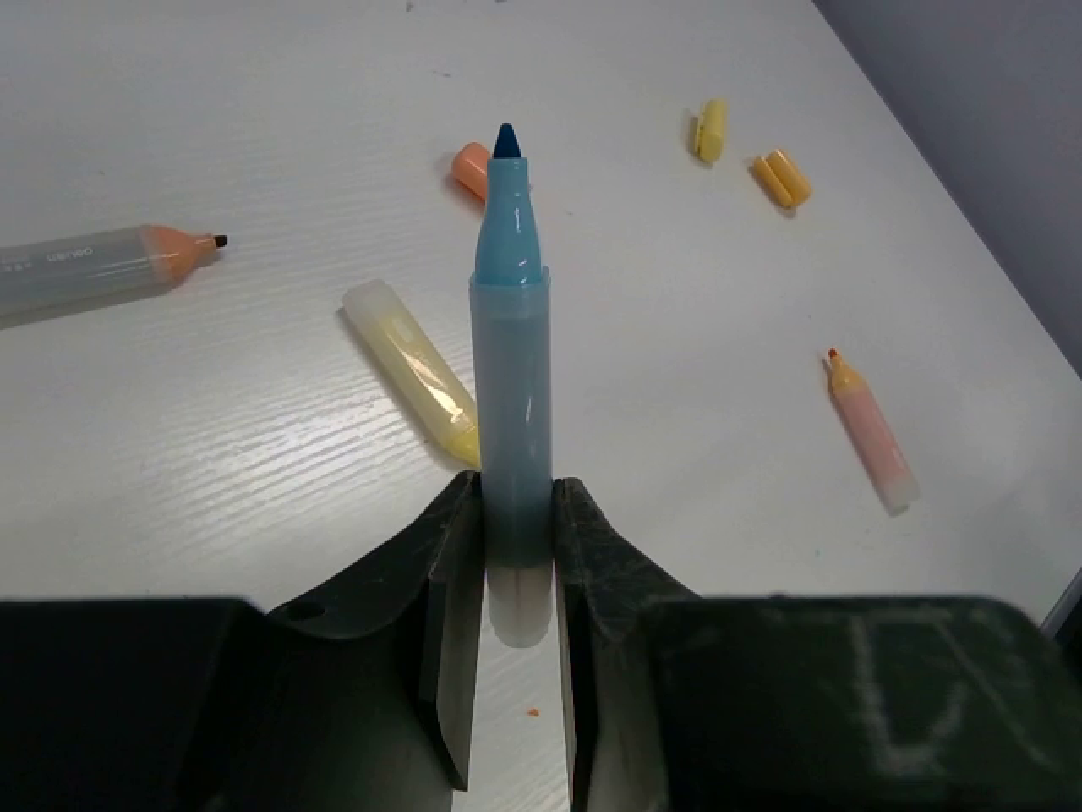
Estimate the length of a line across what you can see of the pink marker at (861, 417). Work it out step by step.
Real size ≈ 10.6 cm
Edges: (828, 351), (907, 508)
Apparent size = √((907 − 828)² + (508 − 351)²) = 176 px
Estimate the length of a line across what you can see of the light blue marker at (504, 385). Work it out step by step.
Real size ≈ 1.4 cm
Edges: (476, 386), (550, 385)
Apparent size = √((550 − 476)² + (386 − 385)²) = 74 px
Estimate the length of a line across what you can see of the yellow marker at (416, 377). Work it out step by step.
Real size ≈ 2.3 cm
Edges: (398, 391), (442, 359)
Apparent size = √((442 − 398)² + (391 − 359)²) = 54 px
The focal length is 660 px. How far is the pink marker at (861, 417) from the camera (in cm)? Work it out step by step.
Distance = focal length × real size ÷ apparent size = 660 × 10.6 ÷ 176 = 39.8 cm
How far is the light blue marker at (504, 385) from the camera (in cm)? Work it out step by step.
Distance = focal length × real size ÷ apparent size = 660 × 1.4 ÷ 74 = 12.5 cm
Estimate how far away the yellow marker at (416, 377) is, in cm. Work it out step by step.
Distance = focal length × real size ÷ apparent size = 660 × 2.3 ÷ 54 = 28.1 cm
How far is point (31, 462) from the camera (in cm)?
21.5
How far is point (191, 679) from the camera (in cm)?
3.2
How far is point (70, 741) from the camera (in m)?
0.031
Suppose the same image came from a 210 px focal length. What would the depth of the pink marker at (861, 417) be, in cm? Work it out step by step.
Distance = focal length × real size ÷ apparent size = 210 × 10.6 ÷ 176 = 12.6 cm
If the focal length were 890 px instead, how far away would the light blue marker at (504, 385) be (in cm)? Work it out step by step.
Distance = focal length × real size ÷ apparent size = 890 × 1.4 ÷ 74 = 16.8 cm
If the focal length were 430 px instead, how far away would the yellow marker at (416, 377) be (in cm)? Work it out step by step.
Distance = focal length × real size ÷ apparent size = 430 × 2.3 ÷ 54 = 18.3 cm
